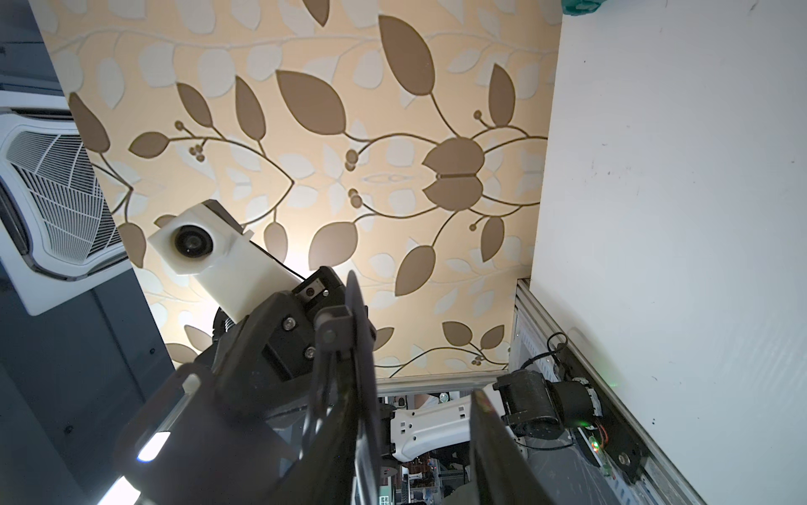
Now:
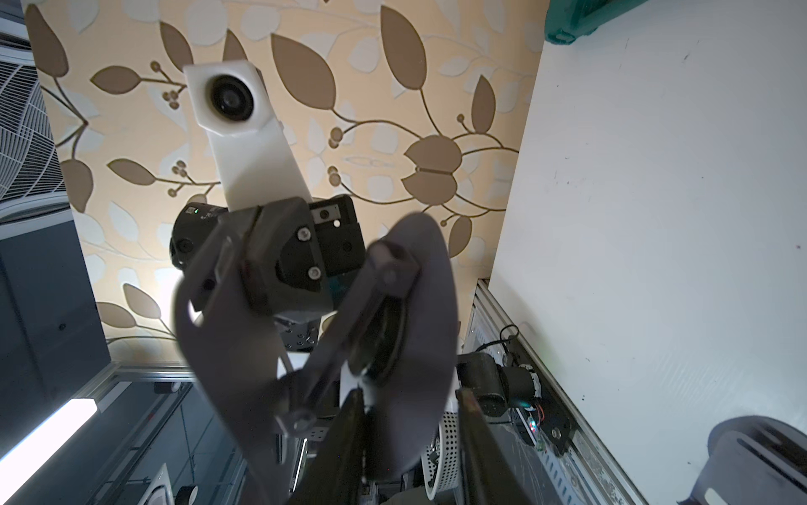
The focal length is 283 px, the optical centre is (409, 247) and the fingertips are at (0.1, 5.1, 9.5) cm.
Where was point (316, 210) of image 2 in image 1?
[302, 291]
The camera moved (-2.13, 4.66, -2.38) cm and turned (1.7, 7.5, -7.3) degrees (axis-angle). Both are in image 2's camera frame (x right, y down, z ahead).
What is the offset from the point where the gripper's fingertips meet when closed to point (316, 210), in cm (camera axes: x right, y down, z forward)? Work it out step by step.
Match in image 1: (302, 291)
Lens distortion: small
Corrected for the turn = (302, 291) rotated by (-1.7, -7.5, 7.3) degrees = (251, 285)
Parallax in y = 285 - 210 = 75 px
Pixels from centre = 285 - 247 = 38 px
Depth = (focal length * move down - pixels from centre * move ahead) / parallax = (283 * 4.66 - 38 * (-2.38)) / 75 = (1318.78 - (-90.44)) / 75 = 1409.22 / 75 = 18.8 cm
Right of the camera ~ -6.2 cm
Down from the camera ~ -2.3 cm
Offset = (right, down, depth) - fingertips = (-6.2, -2.3, 18.8) - (0.1, 5.1, 9.5) = (-6.3, -7.4, 9.3) cm
Is that point where the fingertips would close? no
